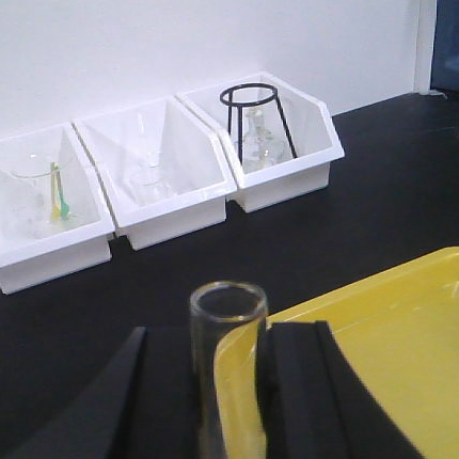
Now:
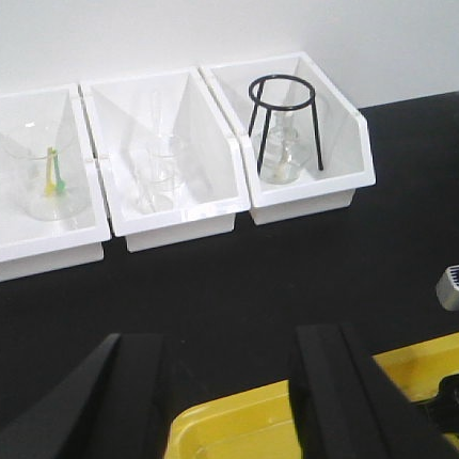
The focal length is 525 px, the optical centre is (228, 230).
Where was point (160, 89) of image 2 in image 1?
[143, 117]
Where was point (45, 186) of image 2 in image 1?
[51, 211]
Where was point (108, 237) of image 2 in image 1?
[112, 229]
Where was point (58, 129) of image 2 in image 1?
[57, 162]
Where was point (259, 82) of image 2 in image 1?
[229, 92]
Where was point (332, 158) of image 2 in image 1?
[304, 147]
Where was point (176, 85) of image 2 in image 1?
[157, 112]
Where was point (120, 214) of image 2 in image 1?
[121, 208]
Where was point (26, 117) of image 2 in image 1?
[28, 156]
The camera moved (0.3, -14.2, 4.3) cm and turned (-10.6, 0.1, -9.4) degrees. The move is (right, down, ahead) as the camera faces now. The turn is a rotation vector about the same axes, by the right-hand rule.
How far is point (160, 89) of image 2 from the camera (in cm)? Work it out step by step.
Match in image 1: (143, 117)
Lens distortion: small
Without the rotation = (143, 117) rotated by (10.6, -0.1, 9.4) degrees = (166, -3)
Disparity in y = -3 − 89 = -92 px
Pixels from centre = -3 − 230 = -233 px
Depth = (focal length × move down − pixels from centre × move ahead) / disparity = (525 × (-14.2) − (-233) × 4.3) / (-92) = (-7455 − (-1001.9)) / (-92) = -6453.1 / (-92) = 70.1 cm
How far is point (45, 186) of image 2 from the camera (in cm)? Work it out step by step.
Match in image 1: (51, 211)
Lens distortion: small
Without the rotation = (51, 211) rotated by (10.6, -0.1, 9.4) degrees = (59, 82)
Disparity in y = 82 − 186 = -104 px
Pixels from centre = 82 − 230 = -148 px
Depth = (focal length × move down − pixels from centre × move ahead) / disparity = (525 × (-14.2) − (-148) × 4.3) / (-104) = (-7455 − (-636.4)) / (-104) = -6818.6 / (-104) = 65.6 cm
